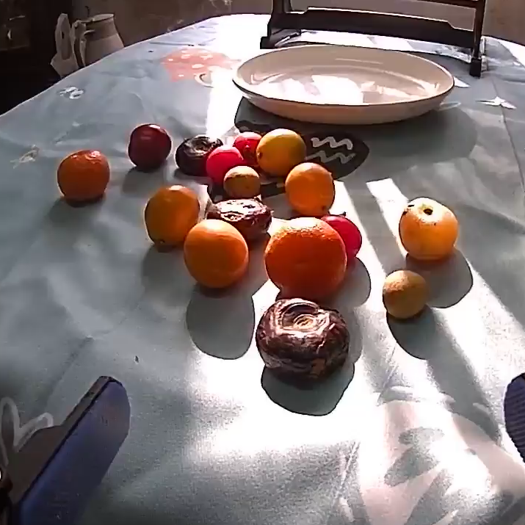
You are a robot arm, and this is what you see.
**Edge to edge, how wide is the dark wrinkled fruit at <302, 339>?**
4.4 cm

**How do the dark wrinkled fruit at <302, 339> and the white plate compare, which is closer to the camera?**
the dark wrinkled fruit

